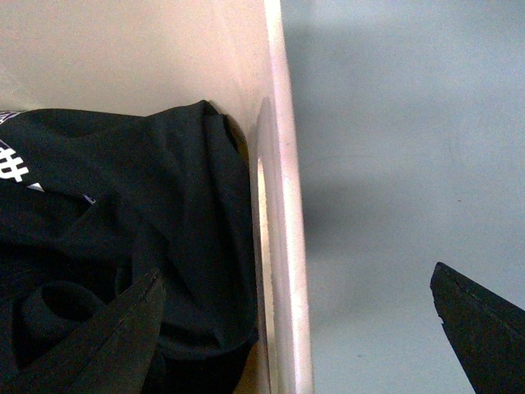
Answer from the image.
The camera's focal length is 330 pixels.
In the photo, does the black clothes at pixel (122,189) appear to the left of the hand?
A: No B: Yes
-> B
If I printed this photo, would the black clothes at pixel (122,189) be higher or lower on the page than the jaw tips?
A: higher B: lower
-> A
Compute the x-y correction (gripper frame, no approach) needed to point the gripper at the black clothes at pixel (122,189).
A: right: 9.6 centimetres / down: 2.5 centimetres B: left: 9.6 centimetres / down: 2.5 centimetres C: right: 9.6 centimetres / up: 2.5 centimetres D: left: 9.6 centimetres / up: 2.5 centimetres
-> B
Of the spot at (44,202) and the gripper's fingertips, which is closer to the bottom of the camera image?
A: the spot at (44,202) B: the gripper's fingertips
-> B
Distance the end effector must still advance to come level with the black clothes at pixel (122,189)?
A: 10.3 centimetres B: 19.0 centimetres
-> A
